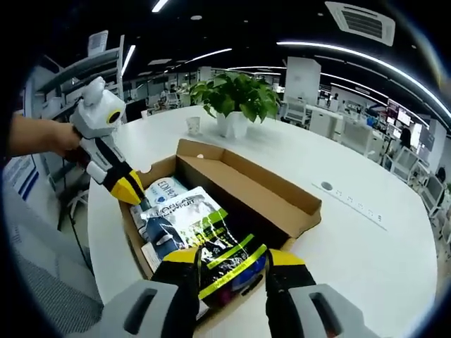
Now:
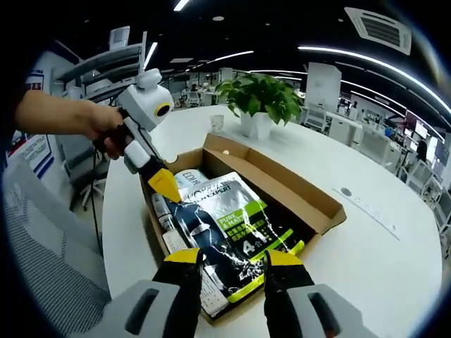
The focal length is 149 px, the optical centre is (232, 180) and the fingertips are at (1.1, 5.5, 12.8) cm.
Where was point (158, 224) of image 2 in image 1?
[138, 236]
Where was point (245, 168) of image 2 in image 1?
[218, 172]
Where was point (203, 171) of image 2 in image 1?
[178, 178]
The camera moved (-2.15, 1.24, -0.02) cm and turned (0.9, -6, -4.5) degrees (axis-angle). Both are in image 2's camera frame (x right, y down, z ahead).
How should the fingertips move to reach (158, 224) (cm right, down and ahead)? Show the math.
Same point in image 1: (138, 236)
Lens distortion: too large to triangulate
Depth ≈ 21.1 cm
Right of the camera ≈ -11.9 cm
Down from the camera ≈ 7.0 cm
Offset = (right, down, depth) - fingertips = (-11.9, 7.0, 21.1) - (1.1, 5.5, 12.8) = (-13.0, 1.5, 8.3) cm
Would closing now pinch that exact spot? no
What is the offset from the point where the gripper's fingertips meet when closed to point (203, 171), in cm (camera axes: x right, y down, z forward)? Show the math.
Same point in image 1: (178, 178)
Lens distortion: small
Without the rotation = (178, 178) rotated by (-0.9, 6, 4.5) degrees = (195, 177)
Disparity in x = 195 - 203 = -8 px, too small to triangulate
Depth ≈ 34.0 cm
Right of the camera ≈ -6.8 cm
Down from the camera ≈ -2.1 cm
Offset = (right, down, depth) - fingertips = (-6.8, -2.1, 34.0) - (1.1, 5.5, 12.8) = (-7.9, -7.6, 21.2) cm
Would closing now pinch that exact spot? no
